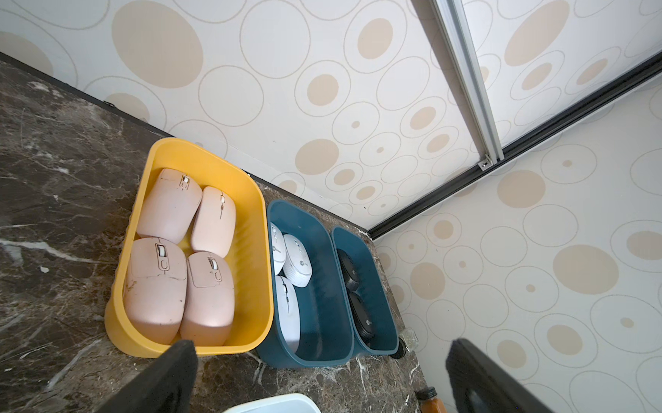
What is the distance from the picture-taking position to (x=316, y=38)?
1.279 feet

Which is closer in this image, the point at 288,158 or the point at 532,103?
the point at 288,158

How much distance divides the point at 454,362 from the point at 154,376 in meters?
0.098

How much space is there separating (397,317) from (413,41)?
62.8 centimetres

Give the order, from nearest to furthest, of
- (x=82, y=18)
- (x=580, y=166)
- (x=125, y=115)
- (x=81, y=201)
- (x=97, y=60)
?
(x=81, y=201)
(x=82, y=18)
(x=97, y=60)
(x=125, y=115)
(x=580, y=166)

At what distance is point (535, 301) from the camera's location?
2.102ft

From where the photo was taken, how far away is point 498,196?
0.750 meters

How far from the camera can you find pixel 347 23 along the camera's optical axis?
15.20 inches

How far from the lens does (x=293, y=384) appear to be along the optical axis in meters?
0.353

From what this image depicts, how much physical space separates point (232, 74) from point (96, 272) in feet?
1.009

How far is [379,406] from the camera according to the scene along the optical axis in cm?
47.5

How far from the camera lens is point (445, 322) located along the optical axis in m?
0.743

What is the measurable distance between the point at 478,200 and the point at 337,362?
25.39 inches

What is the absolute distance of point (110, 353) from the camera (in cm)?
21.8

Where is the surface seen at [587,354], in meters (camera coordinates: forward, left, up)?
(0.569, -0.554, -0.301)

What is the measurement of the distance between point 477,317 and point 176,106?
0.834m

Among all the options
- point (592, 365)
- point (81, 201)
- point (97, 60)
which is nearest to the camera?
point (81, 201)

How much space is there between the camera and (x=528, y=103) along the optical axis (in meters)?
0.633

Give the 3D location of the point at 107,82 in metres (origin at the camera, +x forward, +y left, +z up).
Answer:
(0.346, 0.316, 0.165)

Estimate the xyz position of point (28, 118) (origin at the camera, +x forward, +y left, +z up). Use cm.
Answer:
(25.7, 32.3, 8.8)

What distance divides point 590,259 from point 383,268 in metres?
0.515

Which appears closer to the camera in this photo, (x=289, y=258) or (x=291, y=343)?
(x=291, y=343)

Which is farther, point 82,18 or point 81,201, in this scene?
point 82,18
